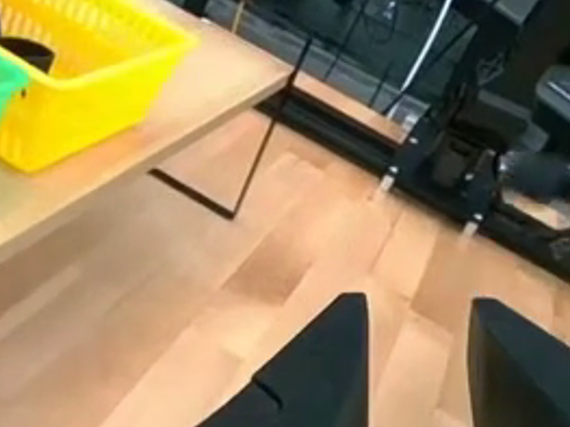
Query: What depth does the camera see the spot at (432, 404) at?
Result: Roughly 0.542m
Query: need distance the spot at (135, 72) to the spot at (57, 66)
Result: Roughly 0.087m
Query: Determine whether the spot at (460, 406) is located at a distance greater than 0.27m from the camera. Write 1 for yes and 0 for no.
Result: 1
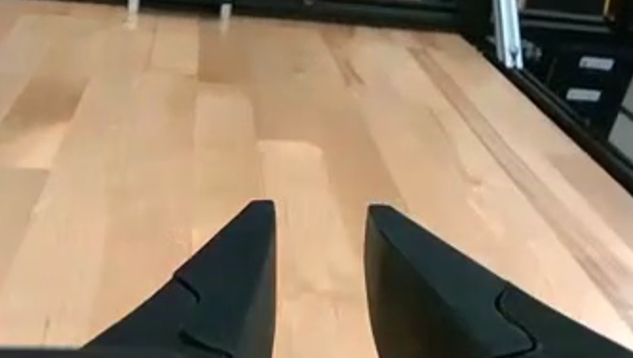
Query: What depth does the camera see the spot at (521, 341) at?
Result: Roughly 0.065m
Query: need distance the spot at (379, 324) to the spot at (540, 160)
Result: Roughly 0.473m
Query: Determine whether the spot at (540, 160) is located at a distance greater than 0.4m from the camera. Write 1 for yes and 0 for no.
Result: 1
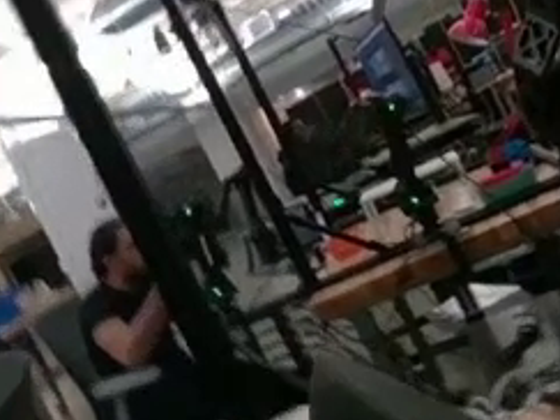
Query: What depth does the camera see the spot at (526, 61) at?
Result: Roughly 0.617m
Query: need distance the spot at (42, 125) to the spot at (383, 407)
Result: Roughly 5.491m
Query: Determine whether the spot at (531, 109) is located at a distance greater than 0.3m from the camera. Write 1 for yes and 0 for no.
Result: 1
